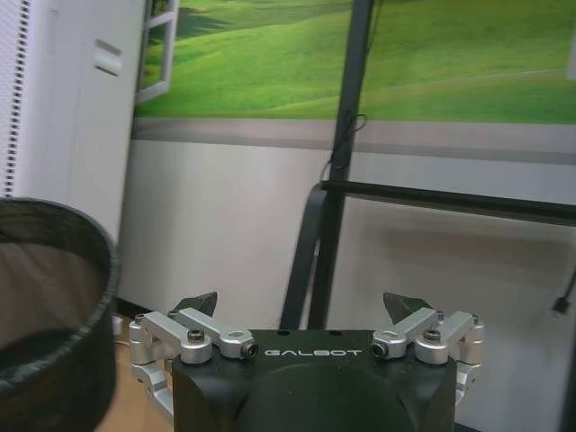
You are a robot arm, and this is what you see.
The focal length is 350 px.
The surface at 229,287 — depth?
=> around 114.6 cm
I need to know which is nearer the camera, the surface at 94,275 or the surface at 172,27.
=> the surface at 94,275
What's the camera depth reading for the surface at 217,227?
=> around 117.1 cm
